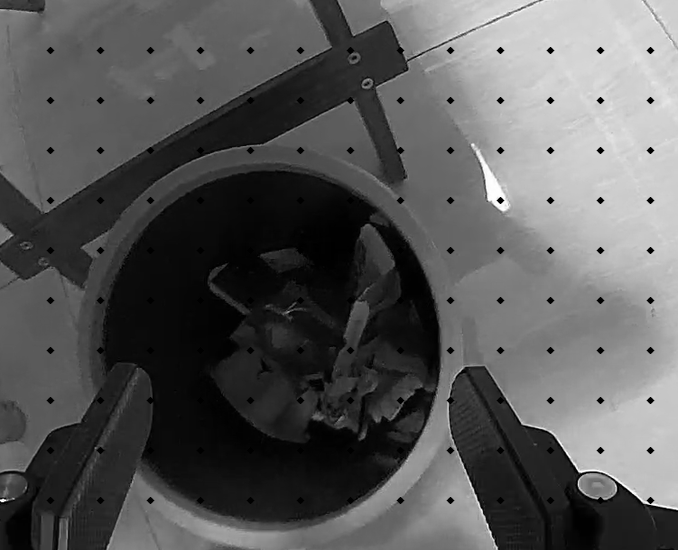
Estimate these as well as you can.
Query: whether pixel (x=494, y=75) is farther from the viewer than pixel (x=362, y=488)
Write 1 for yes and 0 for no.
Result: 1
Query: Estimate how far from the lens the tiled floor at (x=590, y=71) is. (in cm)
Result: 51.7 cm.
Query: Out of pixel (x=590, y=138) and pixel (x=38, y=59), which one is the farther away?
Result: Pixel (x=38, y=59).
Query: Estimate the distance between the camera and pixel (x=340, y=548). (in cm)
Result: 53.3 cm.
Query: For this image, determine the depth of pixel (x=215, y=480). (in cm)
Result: 36.8 cm.
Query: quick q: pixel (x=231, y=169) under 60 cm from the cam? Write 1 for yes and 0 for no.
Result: 1
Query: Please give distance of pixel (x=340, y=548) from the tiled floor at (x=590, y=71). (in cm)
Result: 55.9 cm.
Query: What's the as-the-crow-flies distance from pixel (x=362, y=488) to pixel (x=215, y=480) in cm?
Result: 10.9 cm.
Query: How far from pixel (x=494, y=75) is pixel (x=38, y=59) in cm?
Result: 64.7 cm.
